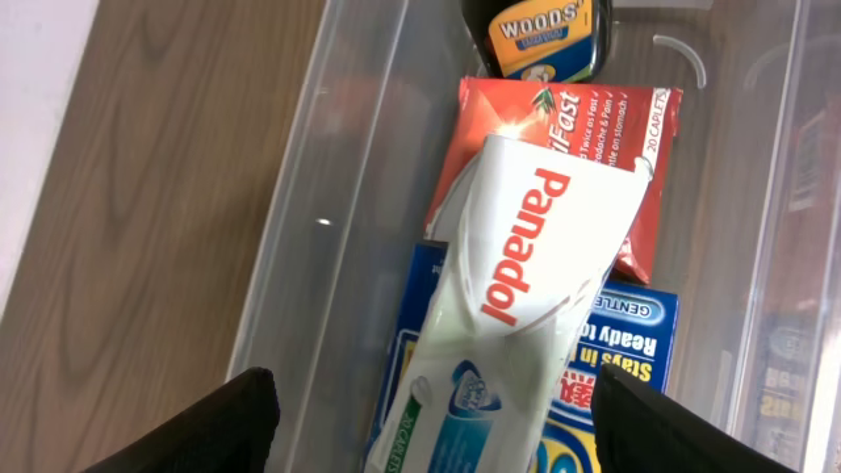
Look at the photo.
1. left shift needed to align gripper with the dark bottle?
no
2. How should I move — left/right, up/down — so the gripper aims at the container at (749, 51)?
right by 13.5 centimetres / up by 6.4 centimetres
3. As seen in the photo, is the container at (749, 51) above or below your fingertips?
above
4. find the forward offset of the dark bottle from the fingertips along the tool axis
9.8 centimetres
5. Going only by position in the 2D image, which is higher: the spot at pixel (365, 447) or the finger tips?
the finger tips
